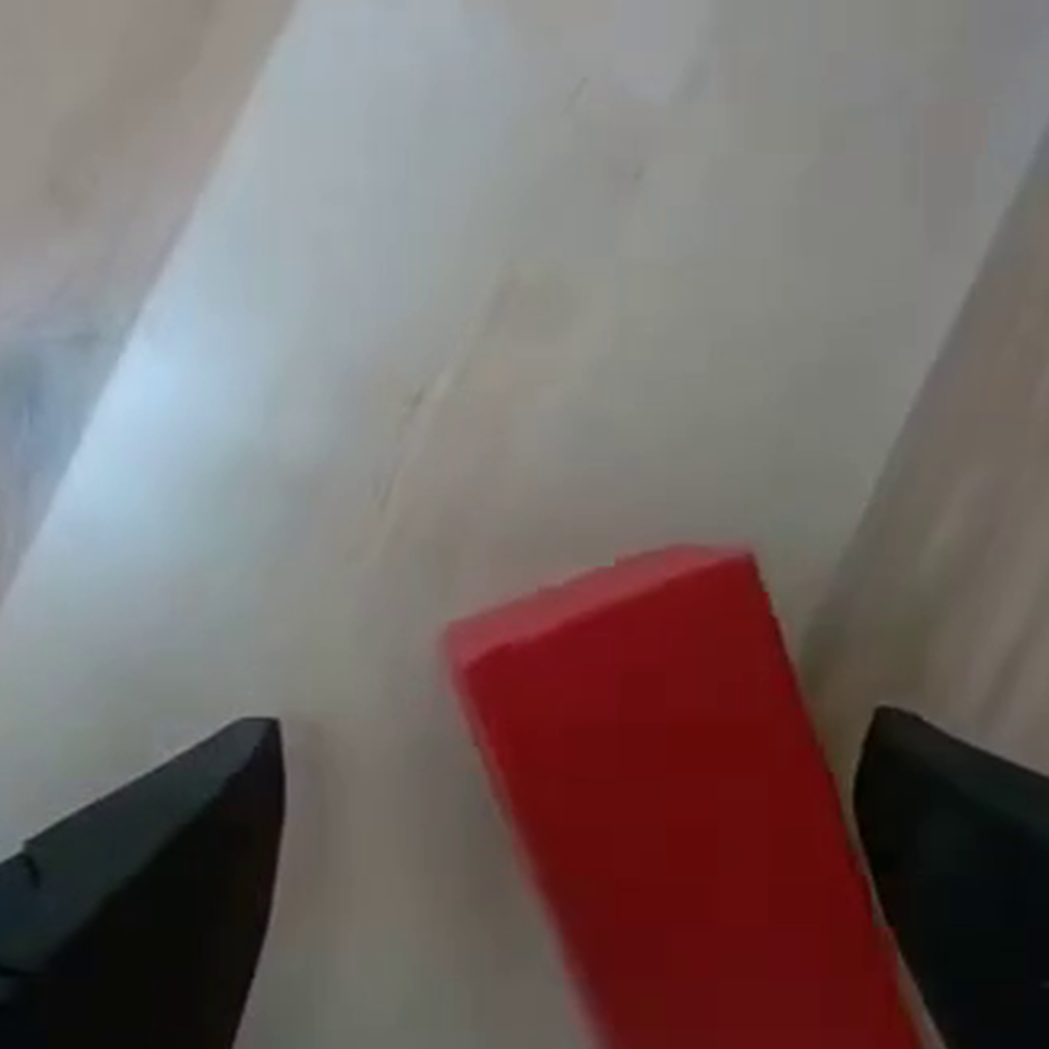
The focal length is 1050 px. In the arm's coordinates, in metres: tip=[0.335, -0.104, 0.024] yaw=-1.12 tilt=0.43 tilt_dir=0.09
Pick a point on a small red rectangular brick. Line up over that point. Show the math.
Small red rectangular brick: pixel (693, 844)
Where the gripper would land: (566, 770)
Offset right in the picture ≈ 0.009 m
Offset up in the picture ≈ -0.005 m
Picture right, in the arm's axes = (cos(yaw), sin(yaw)) = (cos(-1.12), sin(-1.12)) = (0.436, -0.900)
Picture up, in the arm's axes = (-sin(yaw), cos(yaw)) = (0.900, 0.436)
Move = offset right × picture right + offset up × picture up = 0.009 × (0.436, -0.900) + (-0.005) × (0.900, 0.436) = (-0.001, -0.010) m
Goal = tip + move = (0.335, -0.104) + (-0.001, -0.010) = (0.334, -0.114) m
Length of the move = √((-0.001)² + (-0.010)²) = 0.010 m
Lined up to begin with (within 0.02 m)? 0.010 < 0.02, so yes
